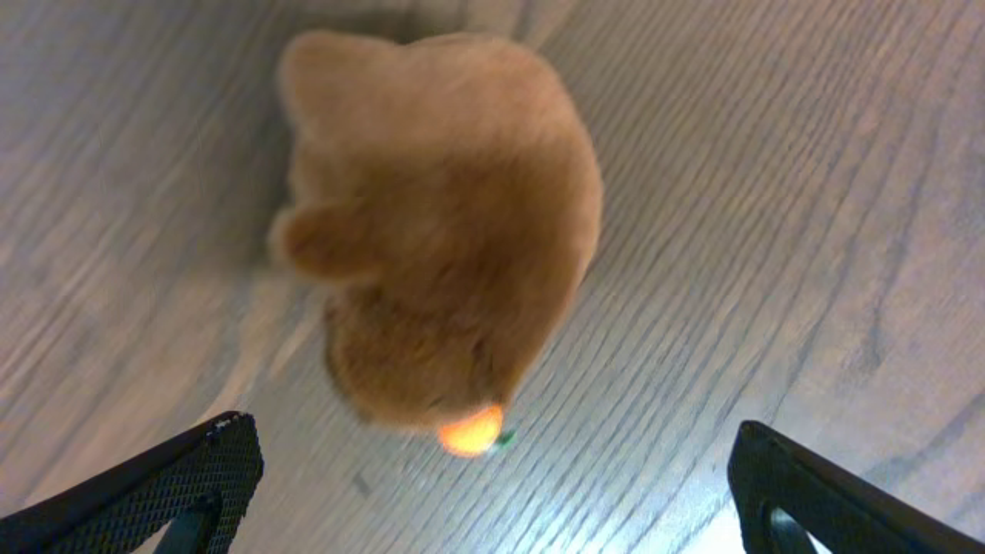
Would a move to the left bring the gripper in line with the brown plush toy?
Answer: Yes
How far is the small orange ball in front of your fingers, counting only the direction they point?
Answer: 5.3 centimeters
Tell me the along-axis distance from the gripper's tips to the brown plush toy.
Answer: 4.4 centimeters
